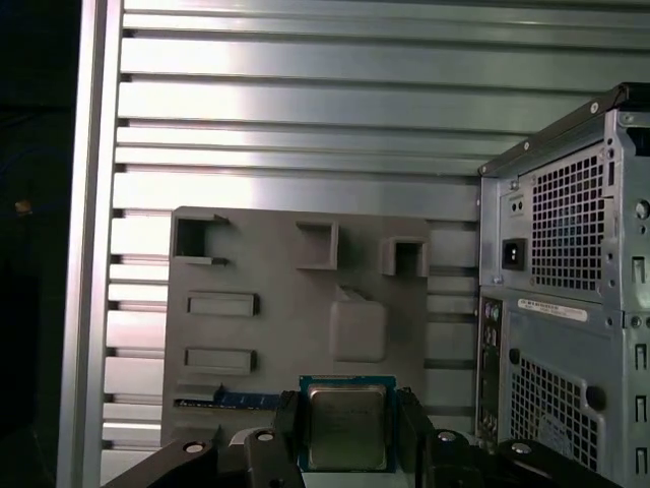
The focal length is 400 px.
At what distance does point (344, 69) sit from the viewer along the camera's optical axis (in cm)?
35.1

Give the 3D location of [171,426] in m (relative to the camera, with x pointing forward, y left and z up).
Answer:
(0.334, 0.129, -0.148)

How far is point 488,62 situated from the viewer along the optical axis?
0.352 meters

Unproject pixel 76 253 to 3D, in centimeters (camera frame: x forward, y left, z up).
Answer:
(34.4, 21.5, -0.4)

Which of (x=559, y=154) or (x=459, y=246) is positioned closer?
(x=559, y=154)

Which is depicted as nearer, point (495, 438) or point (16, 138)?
point (495, 438)

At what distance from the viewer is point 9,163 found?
1.204 meters

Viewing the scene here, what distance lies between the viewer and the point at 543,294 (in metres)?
0.262

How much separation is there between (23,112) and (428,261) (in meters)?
1.412

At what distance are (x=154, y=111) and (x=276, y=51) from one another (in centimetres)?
11.9

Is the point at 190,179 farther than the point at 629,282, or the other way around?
the point at 190,179

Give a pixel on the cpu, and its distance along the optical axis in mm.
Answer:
[345, 412], 148 mm

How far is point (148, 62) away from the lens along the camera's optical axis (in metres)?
0.350

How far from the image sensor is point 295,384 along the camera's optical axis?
13.21 inches

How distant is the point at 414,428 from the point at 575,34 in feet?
1.284

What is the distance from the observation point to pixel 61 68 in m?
1.211

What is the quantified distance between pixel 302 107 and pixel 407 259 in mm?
160

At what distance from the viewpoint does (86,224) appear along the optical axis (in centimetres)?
34.7
